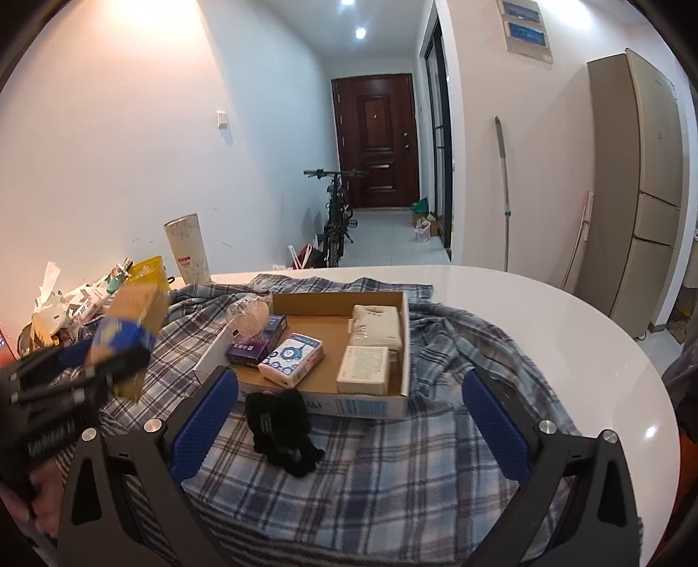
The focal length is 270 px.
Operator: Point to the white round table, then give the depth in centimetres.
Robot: x=567, y=332, 32 cm
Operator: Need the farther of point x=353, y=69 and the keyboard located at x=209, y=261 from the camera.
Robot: Not in frame
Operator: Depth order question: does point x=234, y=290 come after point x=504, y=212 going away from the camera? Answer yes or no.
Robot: No
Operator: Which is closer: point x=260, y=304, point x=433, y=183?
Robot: Point x=260, y=304
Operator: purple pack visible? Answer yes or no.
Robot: Yes
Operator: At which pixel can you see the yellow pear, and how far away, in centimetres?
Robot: Not in the image
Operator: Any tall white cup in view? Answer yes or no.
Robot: Yes
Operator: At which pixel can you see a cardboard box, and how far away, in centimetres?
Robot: x=371, y=406, 23 cm
